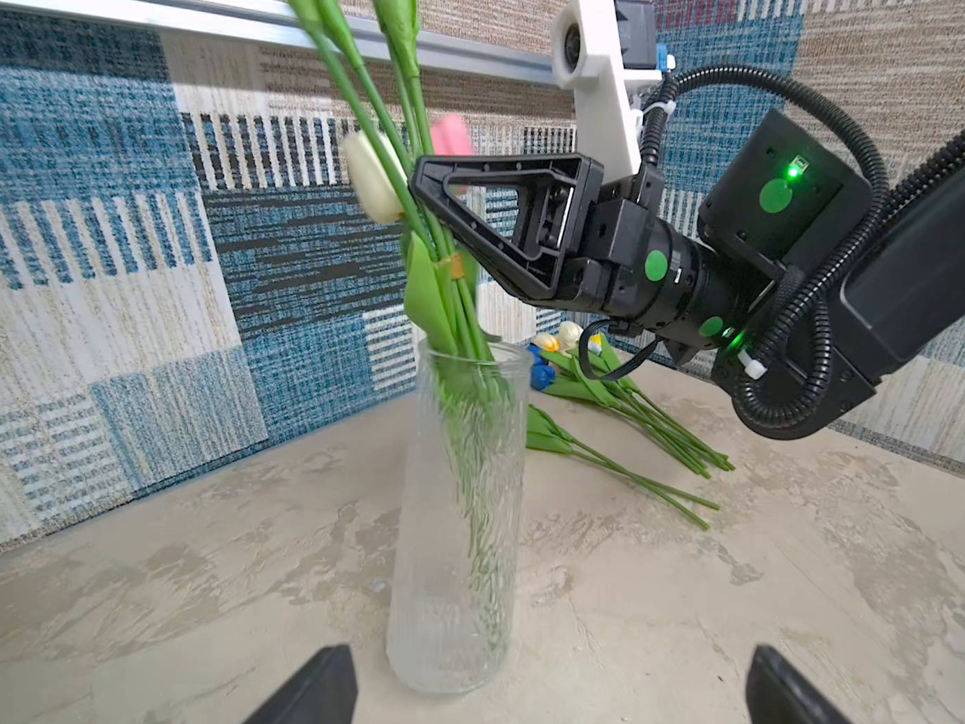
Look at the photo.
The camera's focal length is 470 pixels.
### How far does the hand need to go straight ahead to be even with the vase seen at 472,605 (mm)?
140

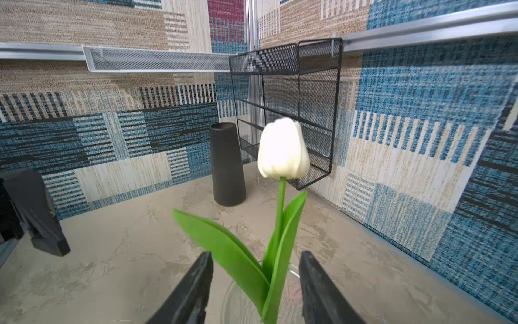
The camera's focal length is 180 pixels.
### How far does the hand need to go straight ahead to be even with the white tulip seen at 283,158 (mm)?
42

